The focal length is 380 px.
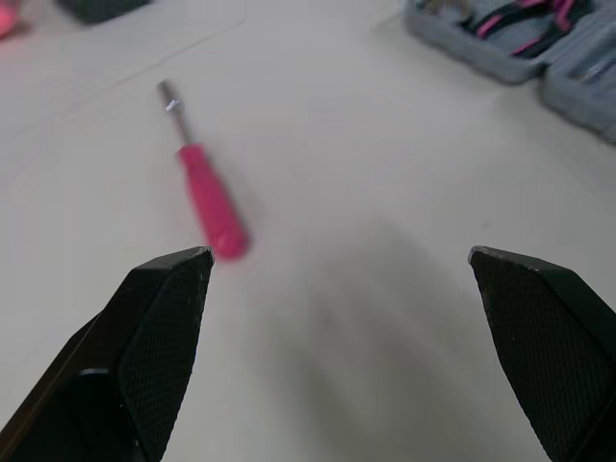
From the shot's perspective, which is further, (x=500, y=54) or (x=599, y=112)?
(x=500, y=54)

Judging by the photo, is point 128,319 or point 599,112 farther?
point 599,112

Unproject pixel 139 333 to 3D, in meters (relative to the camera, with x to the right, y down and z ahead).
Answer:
(-0.027, 0.016, 0.060)

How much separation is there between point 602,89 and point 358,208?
0.188 meters

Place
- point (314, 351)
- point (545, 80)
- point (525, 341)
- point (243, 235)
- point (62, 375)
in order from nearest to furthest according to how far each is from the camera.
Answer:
point (62, 375)
point (525, 341)
point (314, 351)
point (243, 235)
point (545, 80)

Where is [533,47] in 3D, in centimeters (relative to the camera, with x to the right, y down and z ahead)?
(16.3, -13.2, 27.3)

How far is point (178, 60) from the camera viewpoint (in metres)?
0.328

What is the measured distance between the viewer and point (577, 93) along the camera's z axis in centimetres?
24.0

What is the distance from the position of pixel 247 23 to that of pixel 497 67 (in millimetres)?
220

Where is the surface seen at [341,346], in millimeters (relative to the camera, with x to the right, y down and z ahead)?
(15, 56, 181)

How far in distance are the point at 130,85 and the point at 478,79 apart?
27.7 cm

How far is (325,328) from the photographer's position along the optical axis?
18.7 cm

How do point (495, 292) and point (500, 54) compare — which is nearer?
point (495, 292)

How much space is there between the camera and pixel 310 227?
22.3 cm

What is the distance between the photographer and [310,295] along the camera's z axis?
19.9 centimetres

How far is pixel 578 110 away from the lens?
0.243 metres

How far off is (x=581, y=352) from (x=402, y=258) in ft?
0.470

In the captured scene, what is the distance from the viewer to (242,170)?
0.817ft

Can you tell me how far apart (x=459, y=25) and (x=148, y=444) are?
1.115 ft

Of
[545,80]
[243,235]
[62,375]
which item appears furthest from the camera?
[545,80]

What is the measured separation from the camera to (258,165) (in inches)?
9.86

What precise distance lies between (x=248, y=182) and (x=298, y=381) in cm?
12.8

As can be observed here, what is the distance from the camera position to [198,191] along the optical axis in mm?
229
